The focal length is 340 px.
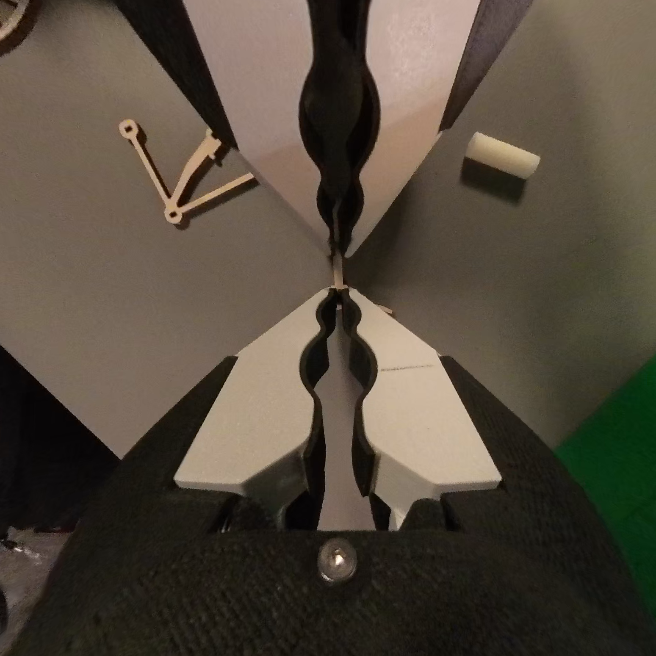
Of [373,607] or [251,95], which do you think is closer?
[373,607]

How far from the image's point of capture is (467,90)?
8.7cm

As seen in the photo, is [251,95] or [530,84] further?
[530,84]

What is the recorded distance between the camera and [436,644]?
4.2 cm

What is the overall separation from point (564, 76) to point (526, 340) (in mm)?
110

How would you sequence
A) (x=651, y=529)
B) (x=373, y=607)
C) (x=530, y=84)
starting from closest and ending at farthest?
(x=373, y=607)
(x=651, y=529)
(x=530, y=84)

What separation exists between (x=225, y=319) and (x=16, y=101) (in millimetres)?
126

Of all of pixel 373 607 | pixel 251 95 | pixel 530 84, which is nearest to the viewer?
pixel 373 607

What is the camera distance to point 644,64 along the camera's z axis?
0.13 meters

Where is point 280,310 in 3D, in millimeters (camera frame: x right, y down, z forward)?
(-22, -8, 164)

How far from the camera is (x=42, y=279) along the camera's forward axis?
16.8 centimetres

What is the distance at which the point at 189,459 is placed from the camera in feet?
0.23

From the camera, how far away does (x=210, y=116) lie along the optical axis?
87 mm

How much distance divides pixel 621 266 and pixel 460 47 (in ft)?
0.42

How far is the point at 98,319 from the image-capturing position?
6.72 inches

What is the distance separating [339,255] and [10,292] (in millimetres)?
160

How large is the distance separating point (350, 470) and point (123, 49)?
0.708 ft

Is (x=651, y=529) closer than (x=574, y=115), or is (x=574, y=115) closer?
(x=651, y=529)

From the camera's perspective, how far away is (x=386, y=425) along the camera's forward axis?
7.6 centimetres

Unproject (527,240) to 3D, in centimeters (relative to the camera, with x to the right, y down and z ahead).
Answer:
(8.8, -3.9, 14.8)

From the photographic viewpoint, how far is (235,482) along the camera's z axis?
0.07 metres

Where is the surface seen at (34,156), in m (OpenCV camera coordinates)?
(-0.129, -0.076, 0.155)

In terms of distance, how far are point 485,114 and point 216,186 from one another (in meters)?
0.12
